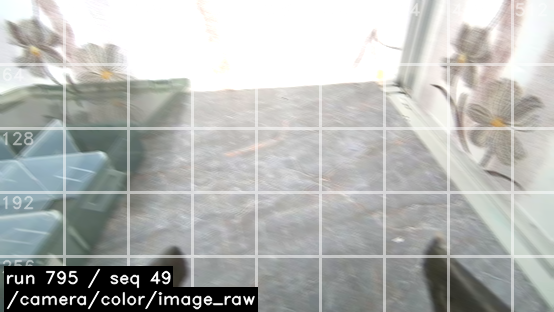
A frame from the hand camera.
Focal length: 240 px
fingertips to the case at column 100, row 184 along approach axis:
11 centimetres
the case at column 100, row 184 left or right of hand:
left
